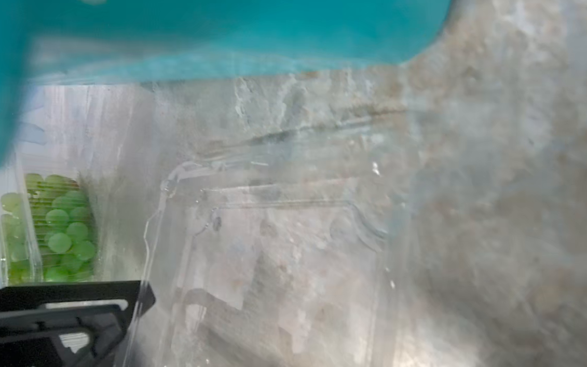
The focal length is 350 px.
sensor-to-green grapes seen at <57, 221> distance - 396 mm
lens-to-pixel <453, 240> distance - 100 mm
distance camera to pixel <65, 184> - 432 mm
